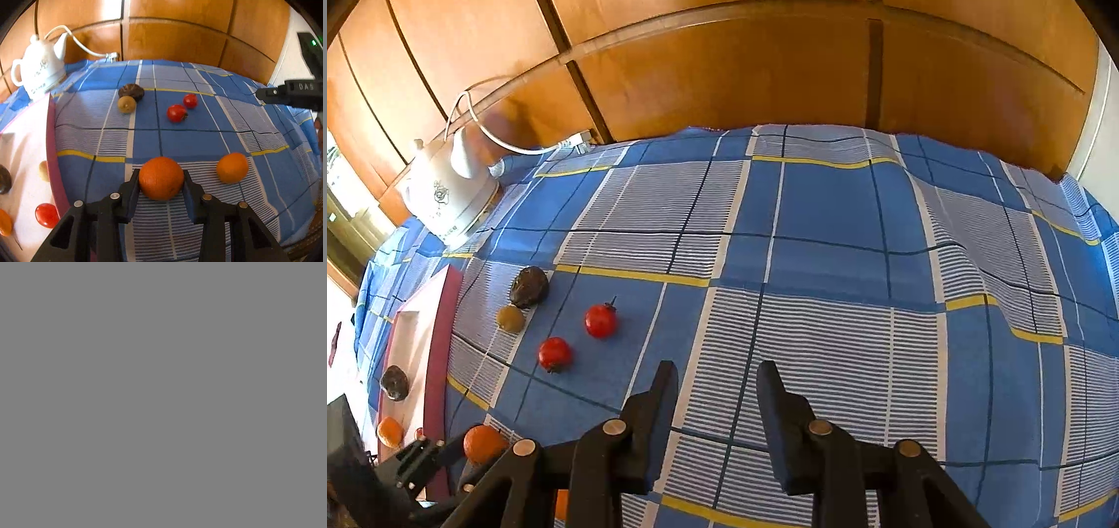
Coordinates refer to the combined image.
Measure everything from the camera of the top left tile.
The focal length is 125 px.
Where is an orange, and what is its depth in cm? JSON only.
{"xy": [161, 178], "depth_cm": 8.9}
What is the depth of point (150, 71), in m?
0.289
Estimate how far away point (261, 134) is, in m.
0.187
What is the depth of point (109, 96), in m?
0.205
